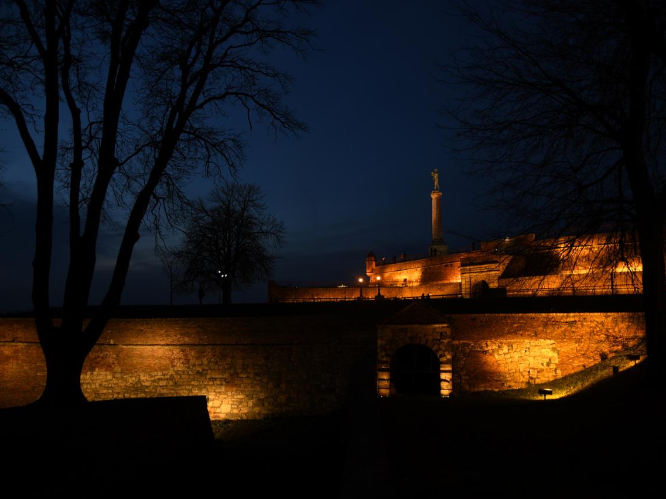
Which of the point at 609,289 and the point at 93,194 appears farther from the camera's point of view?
the point at 609,289

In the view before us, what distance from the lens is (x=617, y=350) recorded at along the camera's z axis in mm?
14836

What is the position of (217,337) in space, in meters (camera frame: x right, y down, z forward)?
(-4.37, 3.34, 18.86)

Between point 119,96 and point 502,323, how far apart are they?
42.4 feet

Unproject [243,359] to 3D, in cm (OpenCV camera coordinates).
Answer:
(-330, 410, 1855)

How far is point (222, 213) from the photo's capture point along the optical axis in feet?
107

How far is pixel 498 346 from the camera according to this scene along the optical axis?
53.1 feet

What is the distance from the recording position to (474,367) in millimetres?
16224

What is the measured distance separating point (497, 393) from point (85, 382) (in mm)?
15427

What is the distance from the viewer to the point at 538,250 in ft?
28.3

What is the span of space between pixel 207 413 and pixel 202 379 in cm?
820

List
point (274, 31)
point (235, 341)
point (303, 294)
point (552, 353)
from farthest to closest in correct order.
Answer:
point (303, 294) > point (235, 341) > point (552, 353) > point (274, 31)

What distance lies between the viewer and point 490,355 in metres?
16.2

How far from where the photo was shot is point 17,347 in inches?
811

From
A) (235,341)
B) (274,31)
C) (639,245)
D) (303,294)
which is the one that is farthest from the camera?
(303,294)

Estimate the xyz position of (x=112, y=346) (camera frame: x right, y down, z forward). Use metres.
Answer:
(-8.59, 3.79, 19.55)

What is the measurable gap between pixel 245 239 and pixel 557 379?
2206 centimetres

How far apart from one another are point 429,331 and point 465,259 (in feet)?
54.9

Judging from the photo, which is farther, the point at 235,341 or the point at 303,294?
the point at 303,294

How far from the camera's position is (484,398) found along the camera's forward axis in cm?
1364

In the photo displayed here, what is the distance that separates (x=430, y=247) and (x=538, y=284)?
20.4 meters

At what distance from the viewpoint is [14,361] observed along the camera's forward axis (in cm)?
2054
